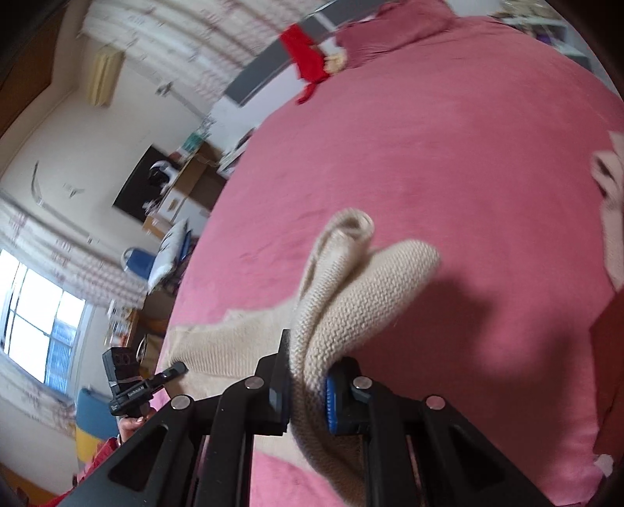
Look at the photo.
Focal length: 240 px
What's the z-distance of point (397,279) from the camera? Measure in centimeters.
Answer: 10.6 cm
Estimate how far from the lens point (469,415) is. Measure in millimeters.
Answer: 157 mm
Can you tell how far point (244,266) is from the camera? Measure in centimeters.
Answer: 57.9 cm
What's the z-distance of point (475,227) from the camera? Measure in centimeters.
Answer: 22.4 cm
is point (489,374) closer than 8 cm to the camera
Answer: No
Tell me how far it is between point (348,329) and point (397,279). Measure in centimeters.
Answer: 3.3 cm
